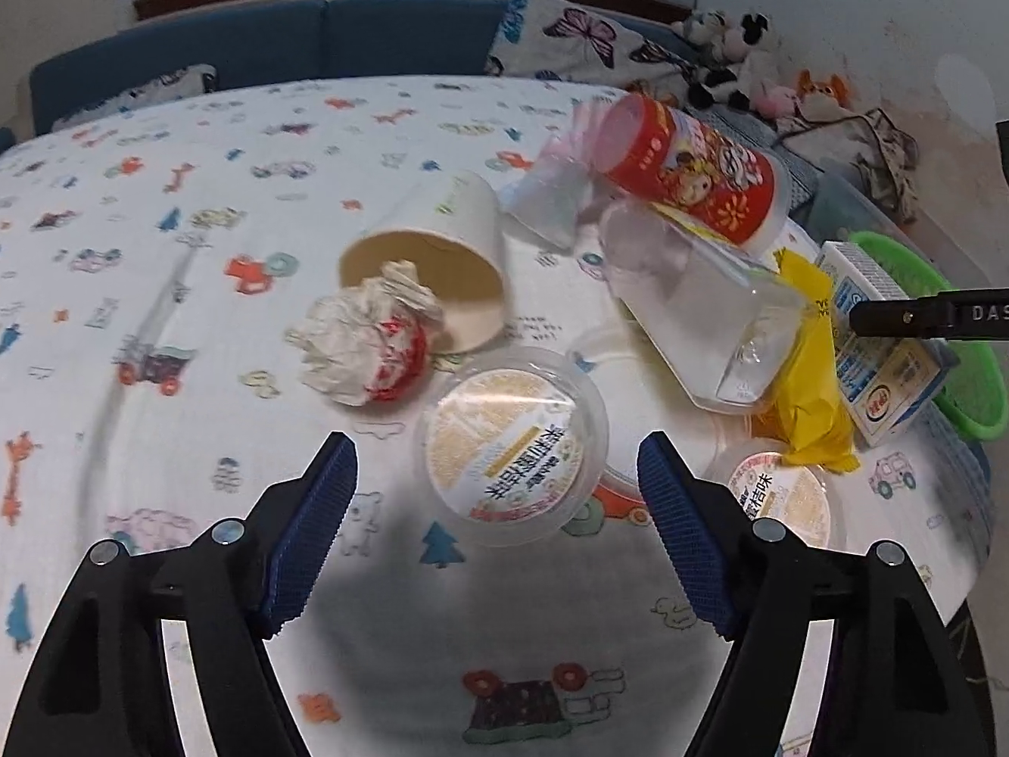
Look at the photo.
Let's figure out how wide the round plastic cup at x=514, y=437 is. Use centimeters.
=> 6.6 cm.
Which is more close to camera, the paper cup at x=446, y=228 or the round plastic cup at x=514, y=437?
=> The round plastic cup.
